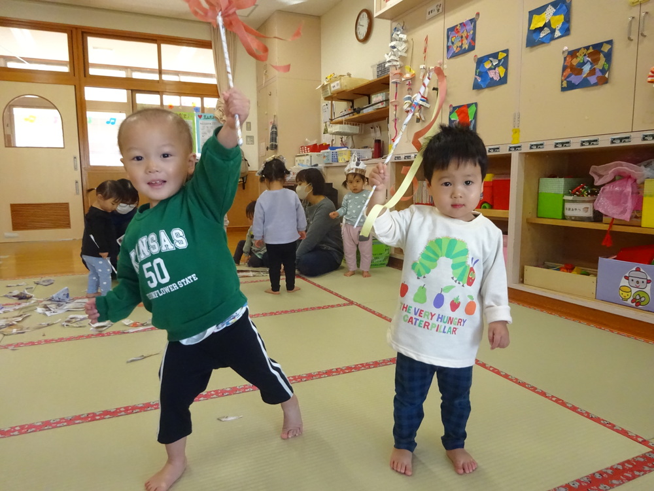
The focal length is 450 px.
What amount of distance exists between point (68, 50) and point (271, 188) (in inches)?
188

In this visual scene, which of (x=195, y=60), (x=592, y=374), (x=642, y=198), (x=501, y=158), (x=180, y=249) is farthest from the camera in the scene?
(x=195, y=60)

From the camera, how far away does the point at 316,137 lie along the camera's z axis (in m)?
6.46

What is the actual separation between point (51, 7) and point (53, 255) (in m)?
3.49

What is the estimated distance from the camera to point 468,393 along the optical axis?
1.16 meters

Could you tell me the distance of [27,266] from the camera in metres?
4.16

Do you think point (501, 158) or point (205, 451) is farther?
point (501, 158)

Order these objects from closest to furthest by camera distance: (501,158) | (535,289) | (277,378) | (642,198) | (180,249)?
1. (180,249)
2. (277,378)
3. (642,198)
4. (535,289)
5. (501,158)

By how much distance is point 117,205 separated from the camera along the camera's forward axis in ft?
9.71

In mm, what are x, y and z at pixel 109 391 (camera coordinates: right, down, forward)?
(-802, 539, 1656)

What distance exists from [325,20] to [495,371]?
569 cm

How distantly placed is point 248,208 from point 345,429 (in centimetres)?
327

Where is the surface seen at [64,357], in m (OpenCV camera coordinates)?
(-1.16, 0.50, 1.99)

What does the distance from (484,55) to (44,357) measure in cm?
304

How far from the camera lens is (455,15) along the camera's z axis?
3203mm

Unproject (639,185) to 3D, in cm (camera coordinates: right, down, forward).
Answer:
(159, -30, 228)

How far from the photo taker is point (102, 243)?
296cm

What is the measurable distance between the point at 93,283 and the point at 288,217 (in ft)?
4.59

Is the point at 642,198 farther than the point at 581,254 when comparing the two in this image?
No

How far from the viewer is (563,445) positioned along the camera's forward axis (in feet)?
4.29

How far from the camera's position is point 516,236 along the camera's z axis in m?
2.84

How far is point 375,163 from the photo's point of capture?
4.30 metres

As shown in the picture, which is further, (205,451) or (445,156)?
(205,451)
